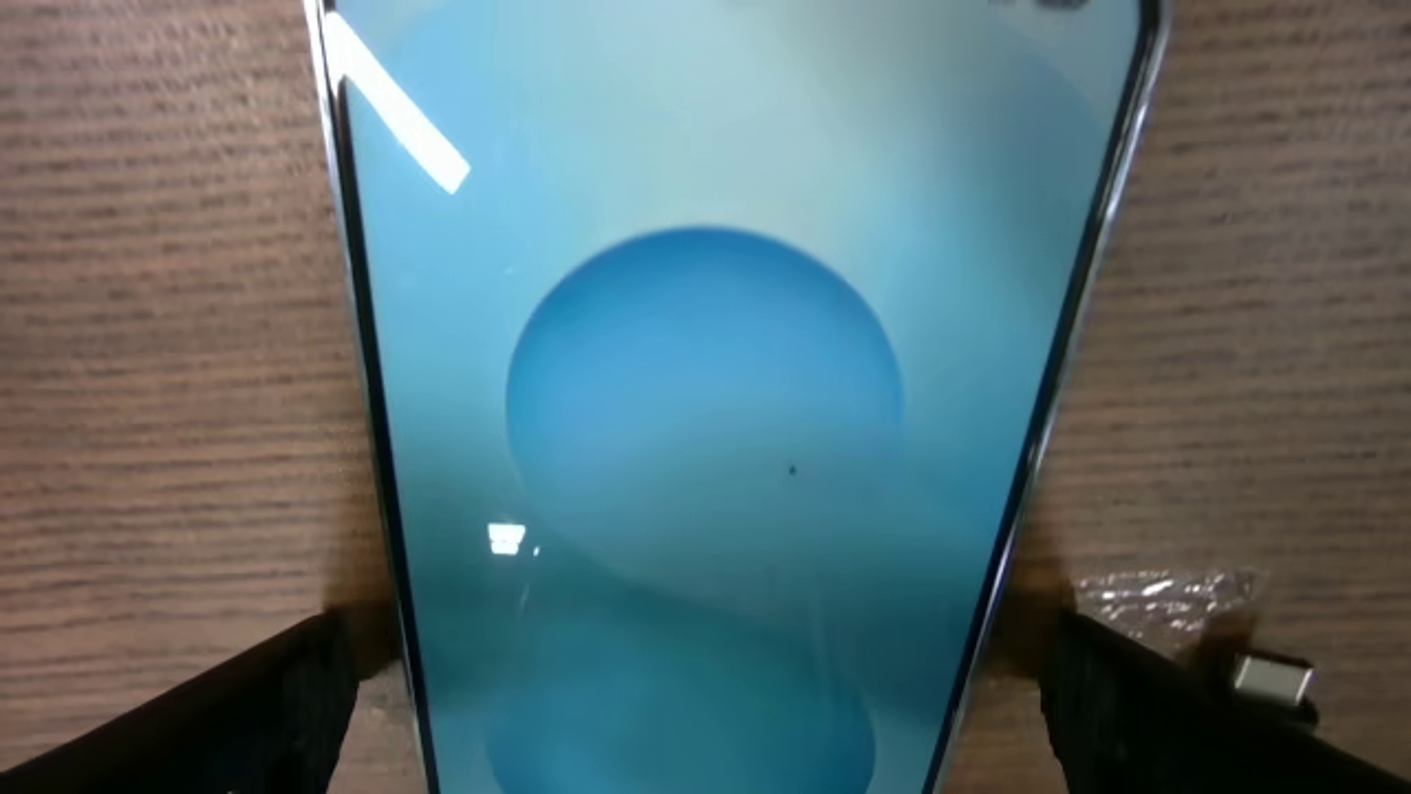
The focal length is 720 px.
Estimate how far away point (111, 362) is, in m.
0.08
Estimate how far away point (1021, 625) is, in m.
0.10
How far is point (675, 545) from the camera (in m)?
0.09
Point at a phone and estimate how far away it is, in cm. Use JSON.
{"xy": [728, 217], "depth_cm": 7.2}
